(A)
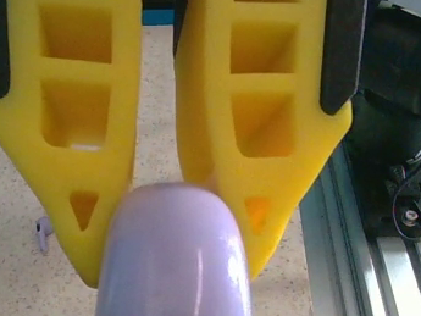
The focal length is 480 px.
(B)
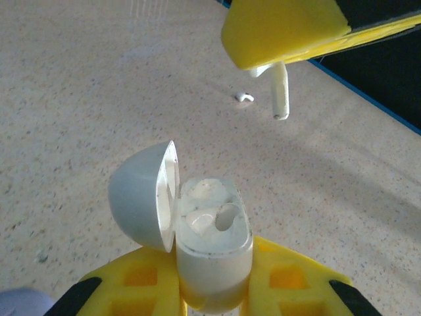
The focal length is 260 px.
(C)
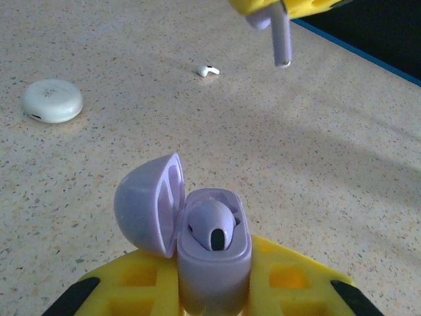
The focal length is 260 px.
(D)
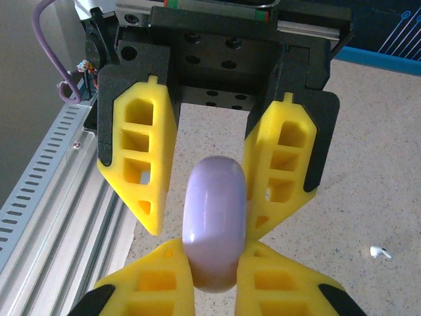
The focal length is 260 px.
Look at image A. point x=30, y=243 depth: 39.2cm
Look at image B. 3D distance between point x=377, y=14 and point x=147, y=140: 24.8cm
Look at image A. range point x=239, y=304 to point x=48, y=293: 33.4cm
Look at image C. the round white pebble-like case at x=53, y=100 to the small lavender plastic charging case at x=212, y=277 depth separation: 16.5cm
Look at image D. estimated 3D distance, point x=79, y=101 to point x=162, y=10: 30.1cm
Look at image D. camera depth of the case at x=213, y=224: 7.5cm
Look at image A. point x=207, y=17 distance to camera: 7.5cm
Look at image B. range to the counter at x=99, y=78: 32.4cm
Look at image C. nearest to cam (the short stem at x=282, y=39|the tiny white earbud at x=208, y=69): the short stem
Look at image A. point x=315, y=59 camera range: 7.8cm
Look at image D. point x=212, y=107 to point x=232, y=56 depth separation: 36.2cm
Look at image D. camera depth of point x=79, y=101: 35.0cm
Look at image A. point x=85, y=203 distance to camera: 7.5cm
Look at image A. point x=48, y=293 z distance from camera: 35.6cm
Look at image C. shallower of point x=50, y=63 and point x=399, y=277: point x=399, y=277
